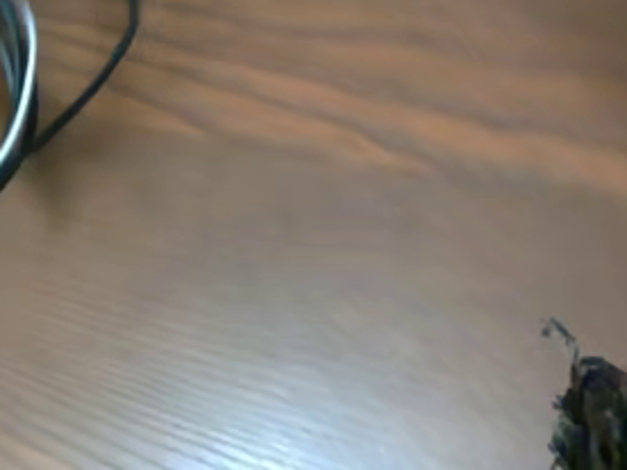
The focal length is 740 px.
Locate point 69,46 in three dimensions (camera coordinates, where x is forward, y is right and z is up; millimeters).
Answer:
(356, -124, 95)

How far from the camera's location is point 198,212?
331 mm

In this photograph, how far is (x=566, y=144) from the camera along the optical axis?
11.50 inches

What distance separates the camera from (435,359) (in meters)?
0.299

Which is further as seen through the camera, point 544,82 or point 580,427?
point 544,82

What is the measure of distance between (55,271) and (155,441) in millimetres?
94

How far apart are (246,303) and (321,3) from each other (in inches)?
5.35

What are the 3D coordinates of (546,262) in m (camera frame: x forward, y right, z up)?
(0.291, 0.087, -0.010)

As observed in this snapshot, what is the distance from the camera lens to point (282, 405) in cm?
31.4

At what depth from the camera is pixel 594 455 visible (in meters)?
0.094

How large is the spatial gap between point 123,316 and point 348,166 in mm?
124

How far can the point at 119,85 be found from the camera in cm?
34.7

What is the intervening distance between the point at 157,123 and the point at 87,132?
39 millimetres

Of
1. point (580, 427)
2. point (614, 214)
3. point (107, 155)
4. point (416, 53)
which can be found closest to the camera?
point (580, 427)

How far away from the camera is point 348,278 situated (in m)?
0.311

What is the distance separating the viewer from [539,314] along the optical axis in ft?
0.953

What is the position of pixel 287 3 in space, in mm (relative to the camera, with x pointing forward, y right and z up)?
(326, -12, 105)

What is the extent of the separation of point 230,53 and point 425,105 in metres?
0.093

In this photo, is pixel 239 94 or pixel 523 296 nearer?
pixel 523 296

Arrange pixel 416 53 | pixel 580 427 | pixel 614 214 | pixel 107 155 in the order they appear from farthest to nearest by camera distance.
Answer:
pixel 107 155, pixel 416 53, pixel 614 214, pixel 580 427

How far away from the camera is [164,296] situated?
0.332m

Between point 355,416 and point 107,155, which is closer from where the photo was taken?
point 355,416

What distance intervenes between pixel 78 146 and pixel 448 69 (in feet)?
0.583
